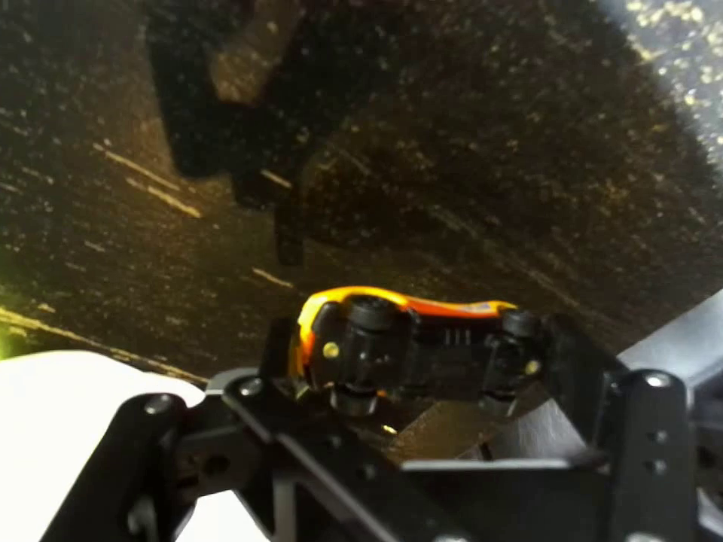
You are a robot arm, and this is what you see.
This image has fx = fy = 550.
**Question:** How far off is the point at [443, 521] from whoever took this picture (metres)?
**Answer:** Its depth is about 0.074m.

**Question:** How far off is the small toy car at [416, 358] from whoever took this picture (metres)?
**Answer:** Its depth is about 0.146m.

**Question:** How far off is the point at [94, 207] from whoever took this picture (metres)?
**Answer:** Its depth is about 0.152m.

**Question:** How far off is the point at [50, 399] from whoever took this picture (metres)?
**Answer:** Its depth is about 0.194m.

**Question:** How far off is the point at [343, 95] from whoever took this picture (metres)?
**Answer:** Its depth is about 0.143m.

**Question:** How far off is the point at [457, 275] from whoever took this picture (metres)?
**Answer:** Its depth is about 0.194m.

